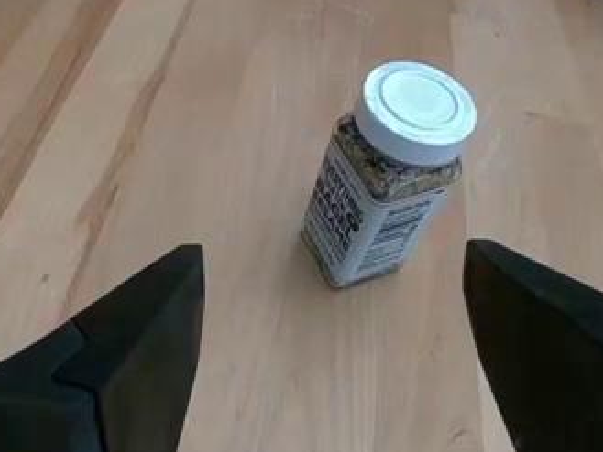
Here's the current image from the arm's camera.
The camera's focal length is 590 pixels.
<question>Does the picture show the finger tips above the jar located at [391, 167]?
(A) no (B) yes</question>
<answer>A</answer>
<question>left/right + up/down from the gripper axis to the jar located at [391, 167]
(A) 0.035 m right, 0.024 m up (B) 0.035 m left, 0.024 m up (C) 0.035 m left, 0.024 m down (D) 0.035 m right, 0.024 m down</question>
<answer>D</answer>
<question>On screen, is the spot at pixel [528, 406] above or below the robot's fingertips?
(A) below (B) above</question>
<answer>A</answer>
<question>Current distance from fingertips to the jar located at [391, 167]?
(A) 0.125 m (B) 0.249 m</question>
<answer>A</answer>
